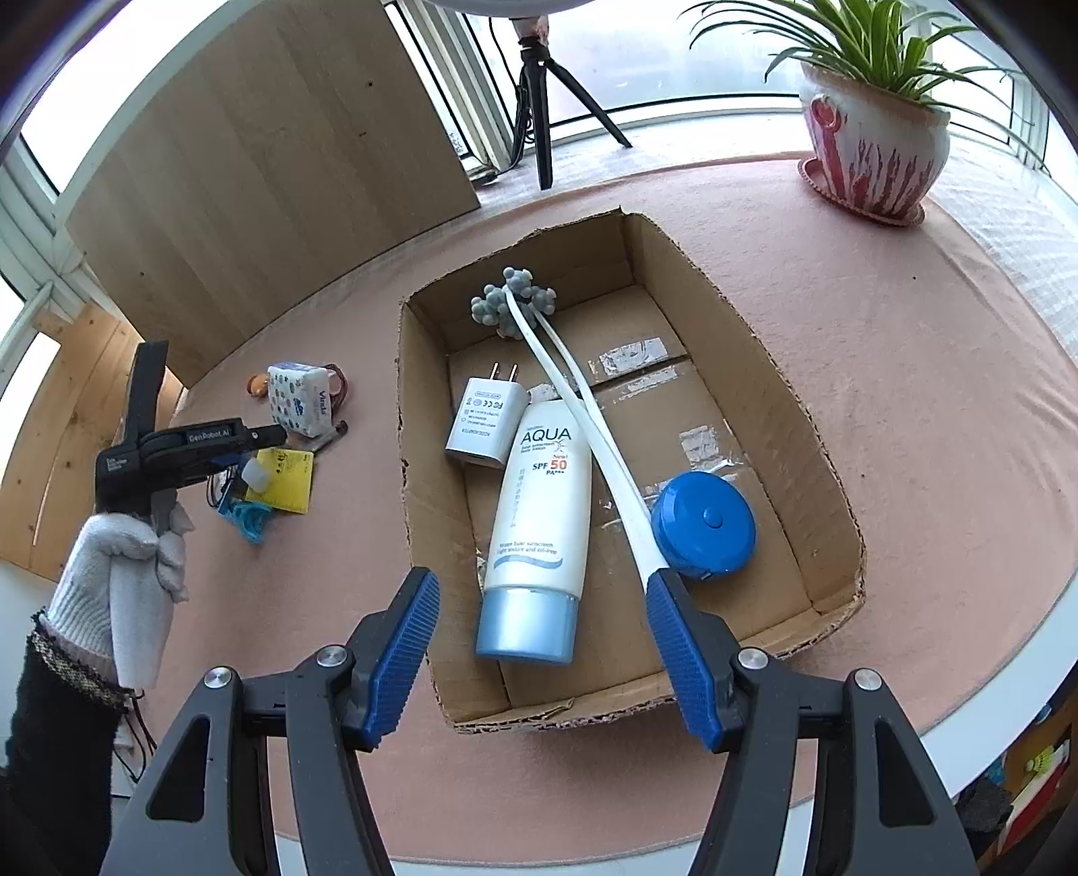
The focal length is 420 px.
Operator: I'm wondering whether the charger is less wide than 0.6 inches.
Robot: No.
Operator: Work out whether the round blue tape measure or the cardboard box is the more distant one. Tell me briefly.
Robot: The cardboard box, I'd say.
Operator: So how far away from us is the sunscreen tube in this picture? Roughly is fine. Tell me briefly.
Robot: About 7 inches.
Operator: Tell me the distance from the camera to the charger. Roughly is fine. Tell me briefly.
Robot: Estimated at 9 inches.
